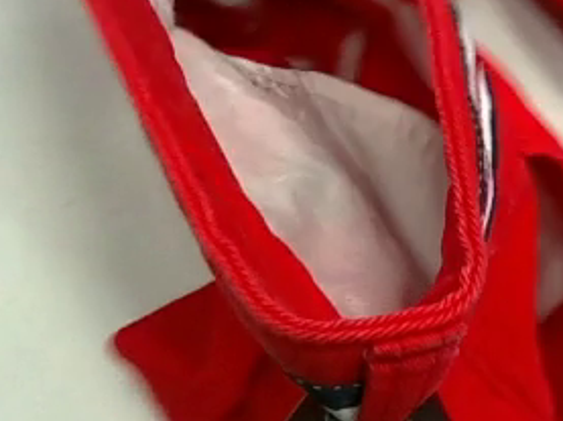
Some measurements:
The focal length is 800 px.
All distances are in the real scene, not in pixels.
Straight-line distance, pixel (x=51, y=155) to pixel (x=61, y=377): 11.3 cm.
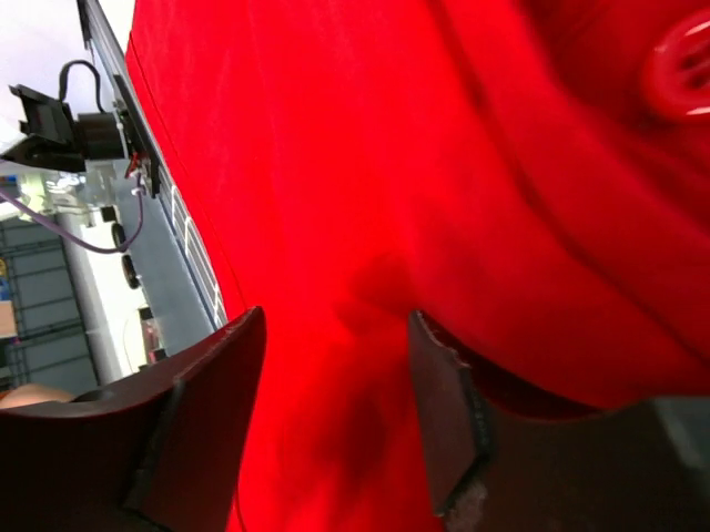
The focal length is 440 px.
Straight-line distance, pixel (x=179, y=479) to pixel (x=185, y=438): 0.7 cm.
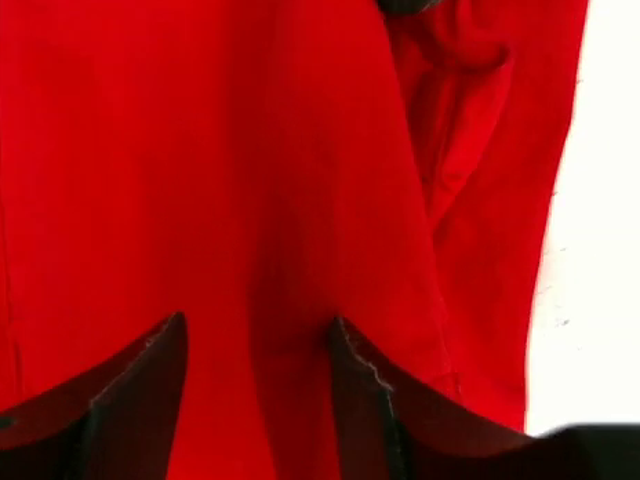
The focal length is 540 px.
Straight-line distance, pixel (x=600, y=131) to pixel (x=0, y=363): 25.0 cm.
